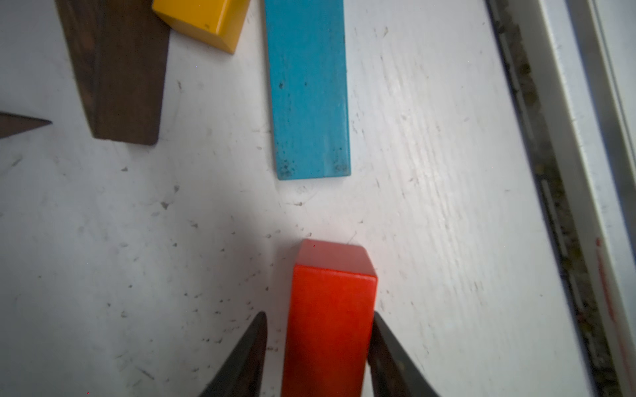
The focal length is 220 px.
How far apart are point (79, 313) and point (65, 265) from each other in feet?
0.082

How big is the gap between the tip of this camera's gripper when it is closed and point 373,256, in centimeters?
3.6

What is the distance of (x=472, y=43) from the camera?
9.2cm

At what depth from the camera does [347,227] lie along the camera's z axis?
0.103 meters

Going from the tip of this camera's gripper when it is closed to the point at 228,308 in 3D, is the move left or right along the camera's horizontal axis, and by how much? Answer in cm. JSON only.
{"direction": "left", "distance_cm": 4.5}

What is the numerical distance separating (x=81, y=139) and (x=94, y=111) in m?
0.048

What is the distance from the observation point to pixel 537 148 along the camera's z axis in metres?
0.096

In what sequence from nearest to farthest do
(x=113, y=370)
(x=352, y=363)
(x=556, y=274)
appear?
(x=352, y=363)
(x=556, y=274)
(x=113, y=370)

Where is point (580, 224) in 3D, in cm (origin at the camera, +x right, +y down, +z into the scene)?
(11.9, 1.3, 10.1)

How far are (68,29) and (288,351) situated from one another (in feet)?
0.423

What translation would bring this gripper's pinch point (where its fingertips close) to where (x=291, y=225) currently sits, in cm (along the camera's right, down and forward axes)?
(-1.2, -3.7, 1.0)

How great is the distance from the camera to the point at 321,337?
78 millimetres

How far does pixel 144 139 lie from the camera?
0.098 meters

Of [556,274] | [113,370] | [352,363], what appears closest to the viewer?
[352,363]

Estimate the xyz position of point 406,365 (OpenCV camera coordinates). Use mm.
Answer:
(27, 48, 66)

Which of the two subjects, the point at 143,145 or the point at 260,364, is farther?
the point at 143,145

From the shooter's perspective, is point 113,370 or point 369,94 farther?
point 113,370

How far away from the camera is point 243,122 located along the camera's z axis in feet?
0.337

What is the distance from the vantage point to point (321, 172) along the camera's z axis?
0.287ft

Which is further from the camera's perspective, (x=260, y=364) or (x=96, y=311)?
(x=96, y=311)

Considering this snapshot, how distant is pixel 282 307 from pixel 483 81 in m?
0.130

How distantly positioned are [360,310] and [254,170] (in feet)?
0.231

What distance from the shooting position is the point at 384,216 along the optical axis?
4.01 inches

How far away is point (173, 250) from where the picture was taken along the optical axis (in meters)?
0.111

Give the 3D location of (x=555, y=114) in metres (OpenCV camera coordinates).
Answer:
(0.101, -0.032, 0.095)

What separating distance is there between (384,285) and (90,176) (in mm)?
152

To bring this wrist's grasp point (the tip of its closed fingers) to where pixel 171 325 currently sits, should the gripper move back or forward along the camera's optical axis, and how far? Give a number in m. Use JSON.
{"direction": "forward", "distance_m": 0.020}
